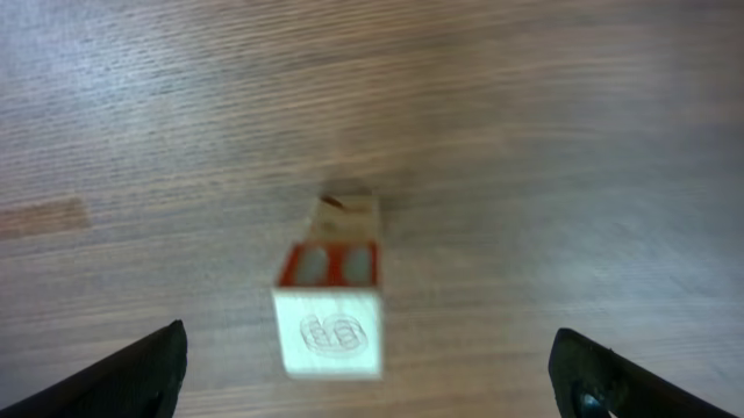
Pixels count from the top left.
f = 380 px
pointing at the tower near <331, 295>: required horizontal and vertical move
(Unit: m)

Left 0.010 m, up 0.007 m.

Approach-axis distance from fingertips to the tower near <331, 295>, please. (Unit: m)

Approximately 0.012 m.

